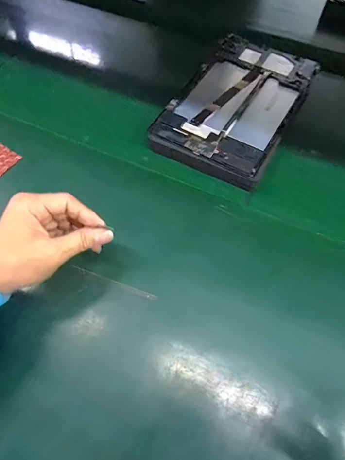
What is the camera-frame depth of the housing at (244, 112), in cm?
44.3
